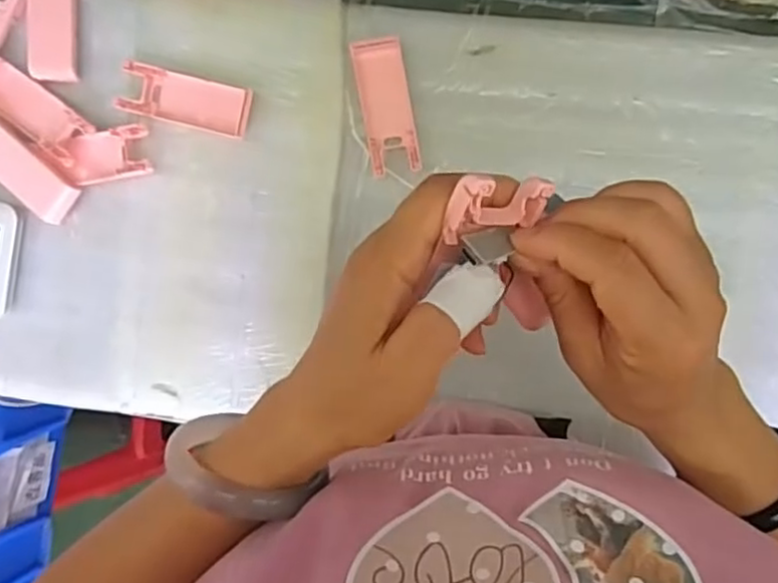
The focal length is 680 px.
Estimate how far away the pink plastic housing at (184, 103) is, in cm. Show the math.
Opposite edges: (124, 70), (252, 102)
Actual span ≈ 10.5 cm
Span in the image = √((252 - 124)² + (102 - 70)²) = 132 px
Depth = focal length · actual span / span in the image = 680 · 10.5 / 132 = 54.1 cm
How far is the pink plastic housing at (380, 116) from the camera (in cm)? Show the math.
Opposite edges: (387, 37), (412, 172)
Actual span ≈ 10.9 cm
Span in the image = √((412 - 387)² + (172 - 37)²) = 137 px
Depth = focal length · actual span / span in the image = 680 · 10.9 / 137 = 54.1 cm
